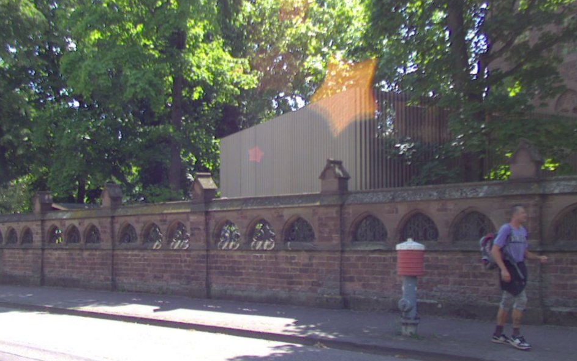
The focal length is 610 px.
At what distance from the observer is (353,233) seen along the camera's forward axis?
11.9 m

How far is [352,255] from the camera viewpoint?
38.3ft

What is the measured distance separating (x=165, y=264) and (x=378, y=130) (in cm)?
586

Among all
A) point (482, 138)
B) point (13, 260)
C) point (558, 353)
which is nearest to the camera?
point (558, 353)

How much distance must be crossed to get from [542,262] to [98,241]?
11.8m

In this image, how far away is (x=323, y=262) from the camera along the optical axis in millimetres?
11923

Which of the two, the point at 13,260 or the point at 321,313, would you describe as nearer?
the point at 321,313

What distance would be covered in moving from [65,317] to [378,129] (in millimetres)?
7852

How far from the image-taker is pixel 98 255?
16217 mm

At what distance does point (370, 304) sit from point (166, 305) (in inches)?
182

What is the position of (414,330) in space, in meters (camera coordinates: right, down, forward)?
(1.79, 2.09, 8.82)

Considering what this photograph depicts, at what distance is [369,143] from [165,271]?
566cm

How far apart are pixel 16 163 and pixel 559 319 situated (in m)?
23.7

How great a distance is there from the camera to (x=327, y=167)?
12.1 m

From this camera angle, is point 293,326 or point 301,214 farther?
point 301,214

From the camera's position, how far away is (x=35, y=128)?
24.2 m

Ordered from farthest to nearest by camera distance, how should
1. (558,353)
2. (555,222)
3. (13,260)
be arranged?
1. (13,260)
2. (555,222)
3. (558,353)

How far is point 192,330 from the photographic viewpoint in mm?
10474

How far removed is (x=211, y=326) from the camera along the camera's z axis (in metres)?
10.2

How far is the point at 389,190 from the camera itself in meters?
11.5

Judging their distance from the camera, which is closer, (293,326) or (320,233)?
(293,326)

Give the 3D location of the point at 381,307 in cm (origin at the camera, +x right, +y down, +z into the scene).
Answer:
(168, 227, 1123)

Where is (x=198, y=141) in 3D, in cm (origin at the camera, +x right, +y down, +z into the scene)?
(-338, -139, 2268)
